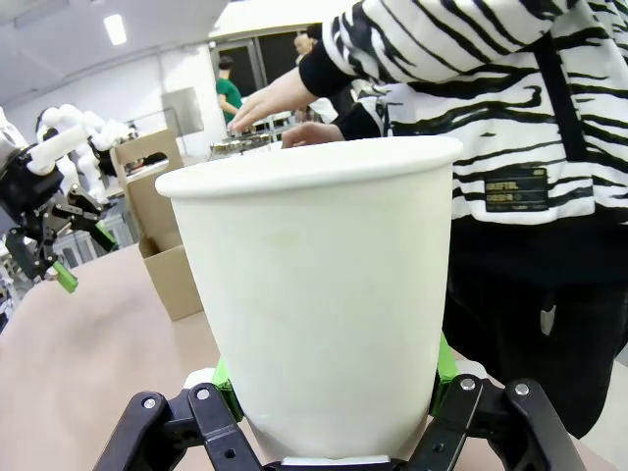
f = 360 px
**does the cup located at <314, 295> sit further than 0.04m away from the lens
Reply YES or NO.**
YES

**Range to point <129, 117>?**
5.07m

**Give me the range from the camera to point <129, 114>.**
5.06m

